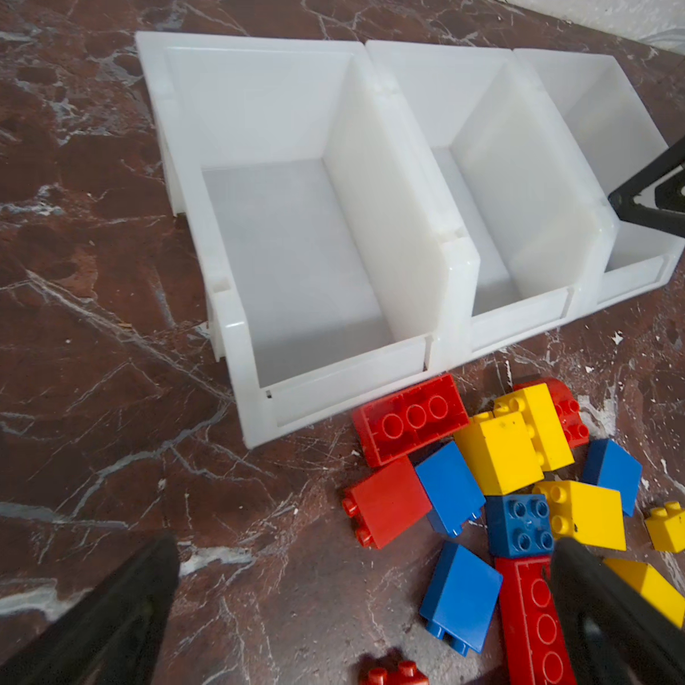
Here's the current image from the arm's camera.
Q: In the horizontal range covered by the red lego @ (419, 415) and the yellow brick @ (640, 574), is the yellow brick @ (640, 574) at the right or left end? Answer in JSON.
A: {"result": "right"}
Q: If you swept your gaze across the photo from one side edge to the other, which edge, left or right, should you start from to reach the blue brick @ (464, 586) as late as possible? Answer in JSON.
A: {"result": "left"}
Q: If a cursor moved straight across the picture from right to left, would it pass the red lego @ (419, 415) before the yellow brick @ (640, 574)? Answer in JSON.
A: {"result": "no"}
